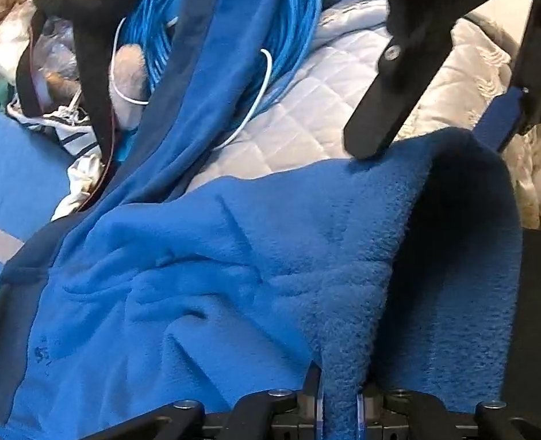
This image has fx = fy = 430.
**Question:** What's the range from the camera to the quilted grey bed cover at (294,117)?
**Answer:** I'd estimate 41.2 centimeters.

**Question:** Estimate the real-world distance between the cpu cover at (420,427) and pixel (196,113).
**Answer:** I can't see the cpu cover here.

